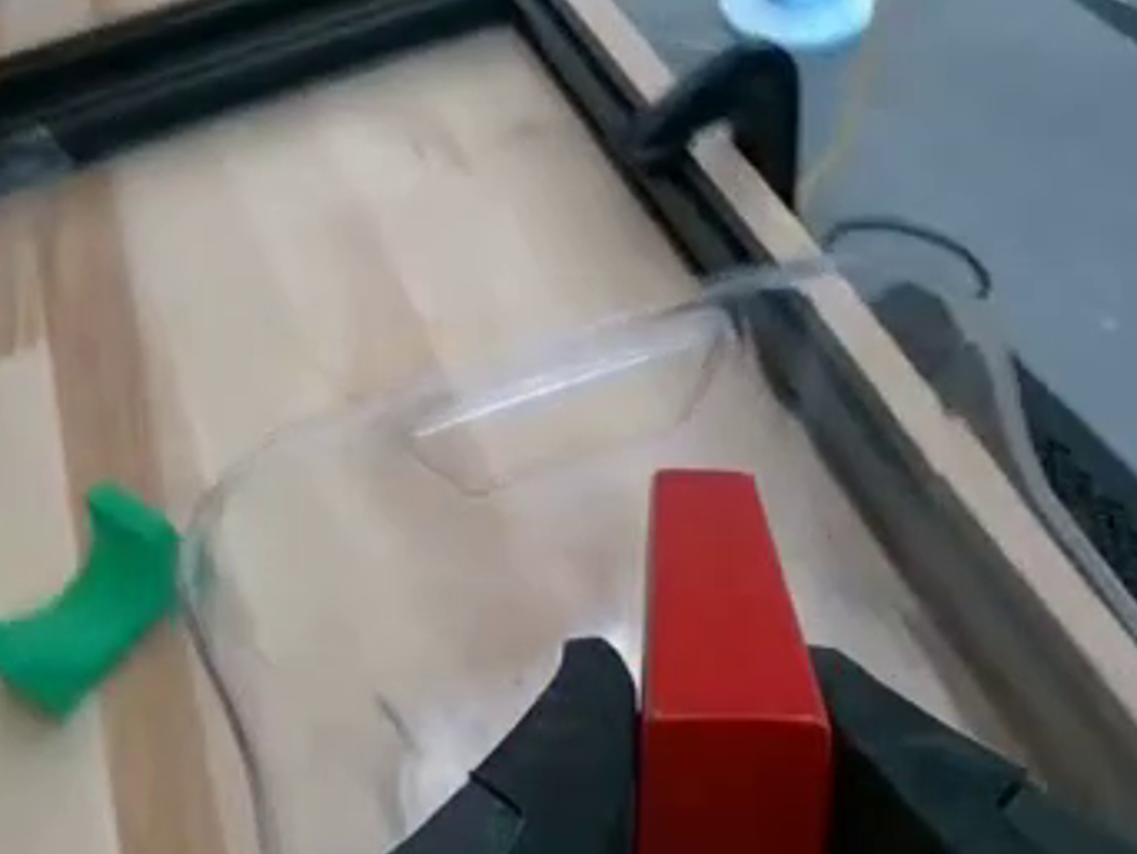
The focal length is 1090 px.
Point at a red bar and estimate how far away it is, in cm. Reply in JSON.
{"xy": [733, 706], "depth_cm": 8.8}
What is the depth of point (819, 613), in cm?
30.3
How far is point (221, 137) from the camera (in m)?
0.46
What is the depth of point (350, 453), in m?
0.35
